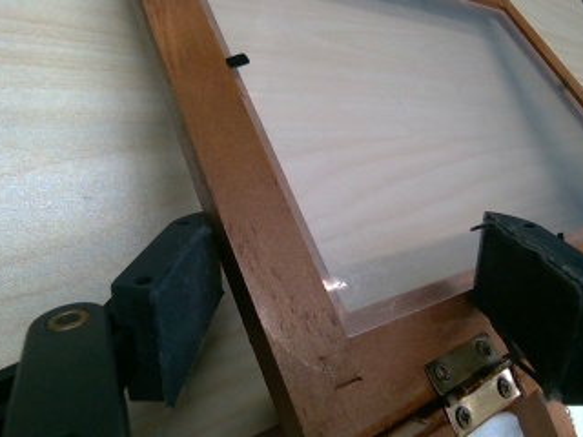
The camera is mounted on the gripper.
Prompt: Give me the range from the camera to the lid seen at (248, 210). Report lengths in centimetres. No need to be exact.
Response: roughly 8 cm

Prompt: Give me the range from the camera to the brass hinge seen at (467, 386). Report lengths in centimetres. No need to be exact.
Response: roughly 8 cm

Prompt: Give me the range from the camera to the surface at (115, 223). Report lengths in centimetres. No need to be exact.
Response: roughly 11 cm

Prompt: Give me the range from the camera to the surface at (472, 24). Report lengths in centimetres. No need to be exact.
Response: roughly 26 cm

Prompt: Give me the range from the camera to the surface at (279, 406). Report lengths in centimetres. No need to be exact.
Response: roughly 6 cm

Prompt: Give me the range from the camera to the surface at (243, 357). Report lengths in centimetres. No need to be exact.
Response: roughly 11 cm

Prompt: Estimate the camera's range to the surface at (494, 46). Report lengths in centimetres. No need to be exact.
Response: roughly 27 cm

